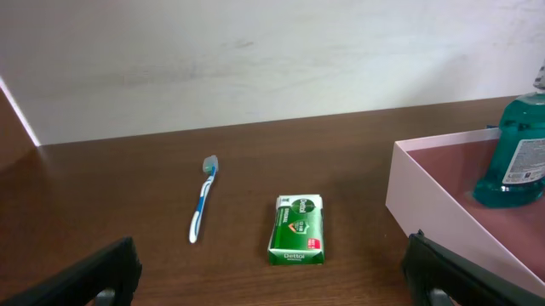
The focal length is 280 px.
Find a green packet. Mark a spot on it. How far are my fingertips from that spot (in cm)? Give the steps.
Where the fingertips would meet: at (270, 251), depth: about 9.5 cm
Green packet: at (295, 243), depth: about 28.0 cm
Ahead = object depth - fingertip depth = 28.0 - 9.5 = 18.5 cm
Right of the fingertips: about 2.4 cm
Down from the fingertips: about 5.7 cm
Straight-line distance = sqrt(ahead^2 + right^2 + down^2) = sqrt(18.5^2 + 2.4^2 + 5.7^2) = 19.5 cm
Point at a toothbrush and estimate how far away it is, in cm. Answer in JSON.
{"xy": [210, 166], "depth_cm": 46.2}
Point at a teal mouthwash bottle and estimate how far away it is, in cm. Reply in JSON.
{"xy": [509, 187], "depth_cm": 30.3}
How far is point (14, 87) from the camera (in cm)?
57.6
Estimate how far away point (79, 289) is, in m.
0.07
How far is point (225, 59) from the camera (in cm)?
55.8
